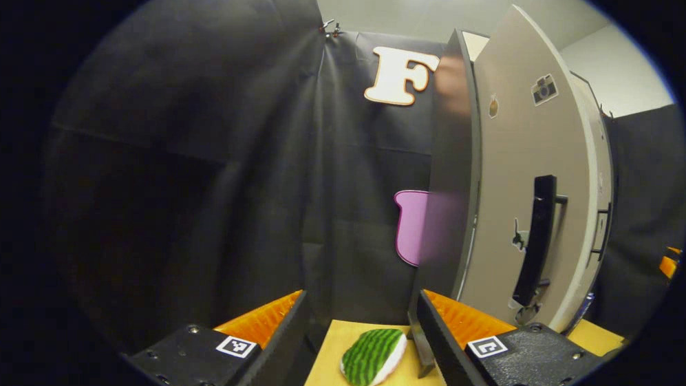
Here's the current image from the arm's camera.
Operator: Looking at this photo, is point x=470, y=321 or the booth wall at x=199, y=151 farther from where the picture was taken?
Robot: booth wall at x=199, y=151
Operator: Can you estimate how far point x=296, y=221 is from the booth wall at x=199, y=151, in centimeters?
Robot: 37.5
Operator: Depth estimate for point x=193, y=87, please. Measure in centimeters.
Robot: 23.5
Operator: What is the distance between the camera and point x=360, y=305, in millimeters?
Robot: 727
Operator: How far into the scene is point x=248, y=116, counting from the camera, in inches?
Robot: 15.1
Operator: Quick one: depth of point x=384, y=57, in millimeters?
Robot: 664
